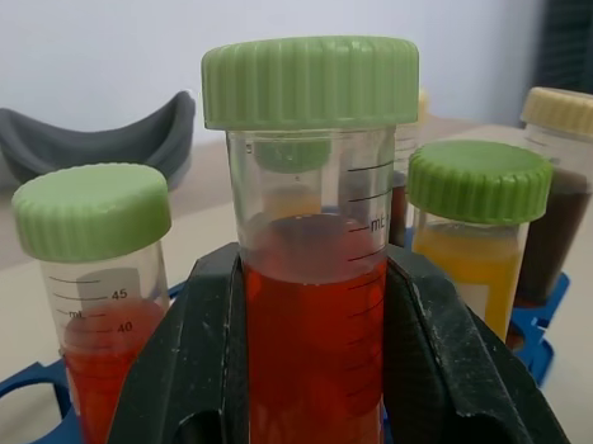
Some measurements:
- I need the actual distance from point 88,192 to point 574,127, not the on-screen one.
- My estimate is 15.2 centimeters.
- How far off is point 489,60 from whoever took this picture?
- Around 99.3 centimeters.
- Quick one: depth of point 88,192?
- The depth is 10.8 centimeters.
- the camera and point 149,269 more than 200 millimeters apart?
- no
